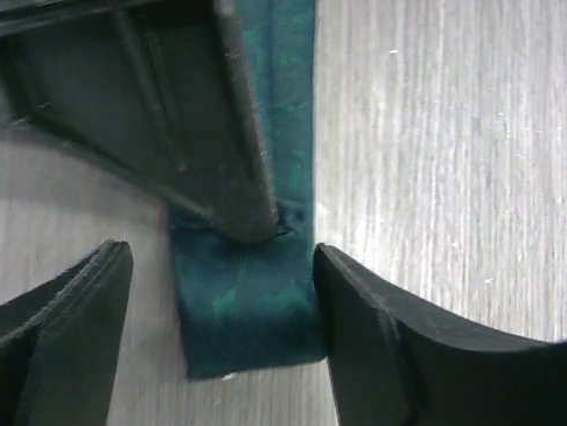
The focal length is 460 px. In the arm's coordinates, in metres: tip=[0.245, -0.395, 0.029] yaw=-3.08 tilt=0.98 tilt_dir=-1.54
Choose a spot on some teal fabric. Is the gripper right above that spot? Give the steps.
Teal fabric: at (247, 306)
Going straight down, the gripper lands at: (221, 254)
Error right in the picture ≈ 0.008 m
Error up in the picture ≈ -0.016 m
Picture right, in the arm's axes = (cos(yaw), sin(yaw)) = (cos(-3.08), sin(-3.08)) = (-0.998, -0.062)
Picture up, in the arm's axes = (-sin(yaw), cos(yaw)) = (0.062, -0.998)
Move = error right × picture right + error up × picture up = 0.008 × (-0.998, -0.062) + (-0.016) × (0.062, -0.998) = (-0.009, 0.015) m
New position = tip + move = (0.245, -0.395) + (-0.009, 0.015) = (0.236, -0.380) m
Distance to move = √((-0.009)² + 0.015²) = 0.017 m
Lined up (within 0.02 m)? 0.017 < 0.02, so yes
